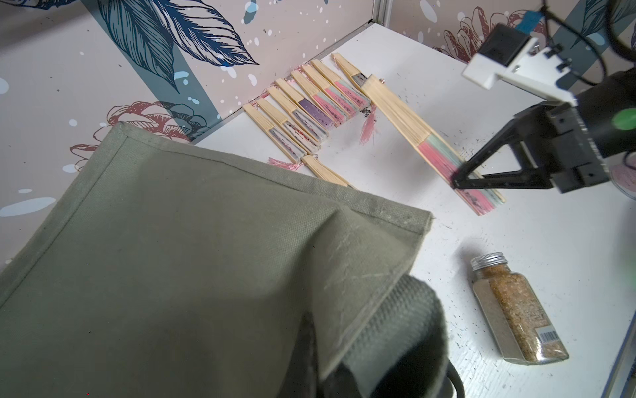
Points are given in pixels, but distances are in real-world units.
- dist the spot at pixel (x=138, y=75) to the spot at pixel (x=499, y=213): 661 millimetres
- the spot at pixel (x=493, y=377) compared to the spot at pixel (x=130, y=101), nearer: the spot at pixel (x=493, y=377)
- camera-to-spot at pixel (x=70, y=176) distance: 407 millimetres
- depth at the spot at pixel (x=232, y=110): 550 millimetres
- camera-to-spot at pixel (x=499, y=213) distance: 371 millimetres
